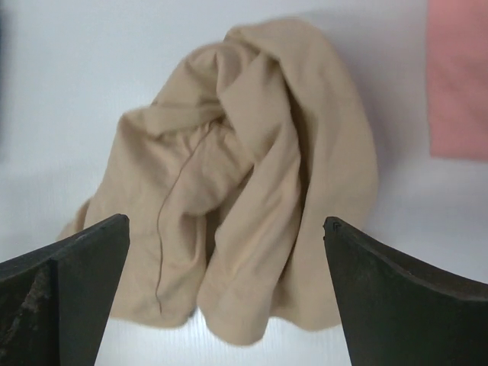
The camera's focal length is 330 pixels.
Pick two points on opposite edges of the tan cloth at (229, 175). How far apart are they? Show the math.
Real size ≈ 30.1 cm
Edge pixels: (190, 315), (273, 21)
Apparent size = √((273 − 190)² + (315 − 21)²) = 305 px
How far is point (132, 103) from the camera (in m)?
0.382
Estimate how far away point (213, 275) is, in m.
0.311
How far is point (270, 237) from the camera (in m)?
0.260
